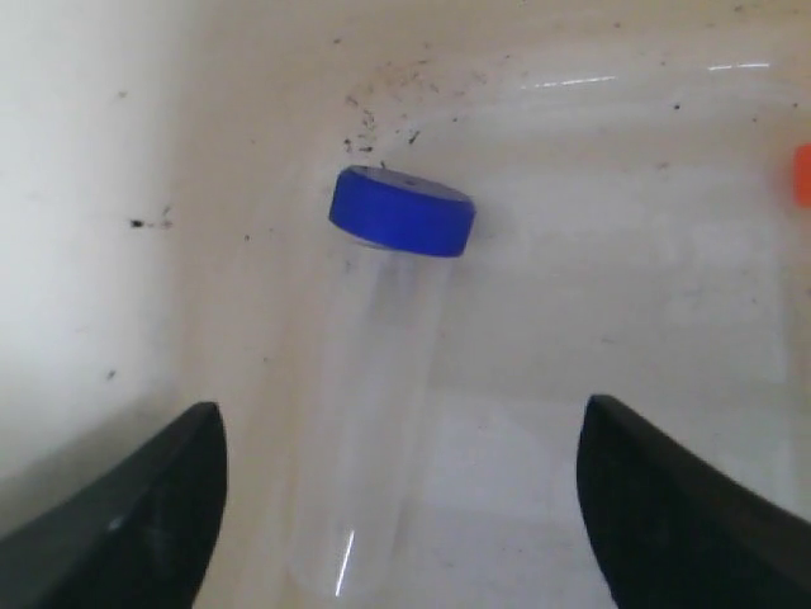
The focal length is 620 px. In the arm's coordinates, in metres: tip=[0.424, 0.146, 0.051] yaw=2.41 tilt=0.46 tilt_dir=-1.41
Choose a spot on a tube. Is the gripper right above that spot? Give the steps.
Tube: at (380, 419)
Spot straight below the gripper: (470, 379)
Gap right in the picture ≈ -0.026 m
Gap up in the picture ≈ -0.013 m
Picture right, in the arm's axes = (cos(yaw), sin(yaw)) = (cos(2.41), sin(2.41)) = (-0.744, 0.668)
Picture up, in the arm's axes = (-sin(yaw), cos(yaw)) = (-0.668, -0.744)
Move = gap right × picture right + gap up × picture up = -0.026 × (-0.744, 0.668) + (-0.013) × (-0.668, -0.744) = (0.028, -0.008) m
Goal = tip + move = (0.424, 0.146) + (0.028, -0.008) = (0.452, 0.138) m
Distance to move = √(0.028² + (-0.008)²) = 0.029 m
Lined up (within 0.02 m)? 0.029 ≥ 0.02, so no
